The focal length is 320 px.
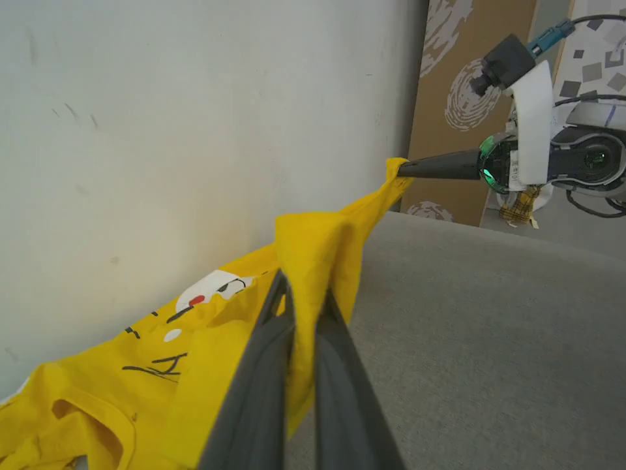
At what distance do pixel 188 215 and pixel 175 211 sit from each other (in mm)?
23

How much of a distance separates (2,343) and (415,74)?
113.8cm

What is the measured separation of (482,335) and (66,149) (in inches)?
17.00

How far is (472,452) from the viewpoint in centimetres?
20.2

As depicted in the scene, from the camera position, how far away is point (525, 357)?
0.27 meters

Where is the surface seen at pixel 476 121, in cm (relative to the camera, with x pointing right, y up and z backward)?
(43.9, 30.5, -86.3)

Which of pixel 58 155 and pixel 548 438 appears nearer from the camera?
pixel 548 438

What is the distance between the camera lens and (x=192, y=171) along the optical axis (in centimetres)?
43.9

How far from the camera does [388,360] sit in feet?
0.88

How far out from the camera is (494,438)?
209 mm

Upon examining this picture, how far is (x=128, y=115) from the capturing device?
0.35m

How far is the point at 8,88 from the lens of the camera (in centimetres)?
26.0

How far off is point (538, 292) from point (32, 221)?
1.726ft

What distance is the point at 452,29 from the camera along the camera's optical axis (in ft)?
2.61

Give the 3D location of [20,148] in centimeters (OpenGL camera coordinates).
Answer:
(-26.4, 7.8, -27.9)

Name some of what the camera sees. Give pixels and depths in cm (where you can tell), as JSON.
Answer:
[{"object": "garment", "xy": [156, 373]}, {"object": "white wall", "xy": [90, 130], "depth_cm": 32.3}, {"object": "brown cardboard panel", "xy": [469, 64], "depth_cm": 81.1}]

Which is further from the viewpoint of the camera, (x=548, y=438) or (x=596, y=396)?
(x=596, y=396)
